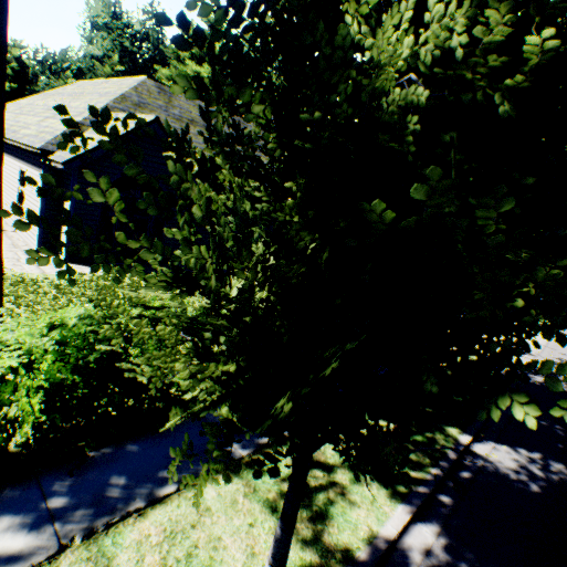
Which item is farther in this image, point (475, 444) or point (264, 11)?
point (475, 444)

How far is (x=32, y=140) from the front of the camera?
12673 mm

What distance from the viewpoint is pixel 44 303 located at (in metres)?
8.92

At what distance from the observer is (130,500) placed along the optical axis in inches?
170

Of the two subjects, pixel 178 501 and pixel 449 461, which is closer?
pixel 178 501

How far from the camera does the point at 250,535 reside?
13.6ft

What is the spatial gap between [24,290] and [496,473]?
440 inches

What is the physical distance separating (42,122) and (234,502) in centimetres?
1706

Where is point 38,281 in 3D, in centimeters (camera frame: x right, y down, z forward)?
(-663, -8, 1017)

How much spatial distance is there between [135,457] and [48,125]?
1451cm

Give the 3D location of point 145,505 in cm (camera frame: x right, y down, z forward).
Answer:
(-156, 254, 428)

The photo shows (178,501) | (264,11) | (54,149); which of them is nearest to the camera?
(264,11)

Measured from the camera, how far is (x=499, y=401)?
140 cm

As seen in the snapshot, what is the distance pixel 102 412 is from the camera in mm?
4539

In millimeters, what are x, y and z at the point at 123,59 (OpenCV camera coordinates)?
(-25347, -35988, 57516)

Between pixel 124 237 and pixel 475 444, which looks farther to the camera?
pixel 475 444

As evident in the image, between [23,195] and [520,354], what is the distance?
17.6 meters

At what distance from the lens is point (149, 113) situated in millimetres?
16289

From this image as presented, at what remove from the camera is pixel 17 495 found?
4.13 metres

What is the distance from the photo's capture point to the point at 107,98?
1571 centimetres

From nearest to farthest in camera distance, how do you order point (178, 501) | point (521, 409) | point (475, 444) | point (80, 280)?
point (521, 409)
point (178, 501)
point (475, 444)
point (80, 280)

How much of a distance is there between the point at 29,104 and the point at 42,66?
4584 cm

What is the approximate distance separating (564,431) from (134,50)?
69.9 metres
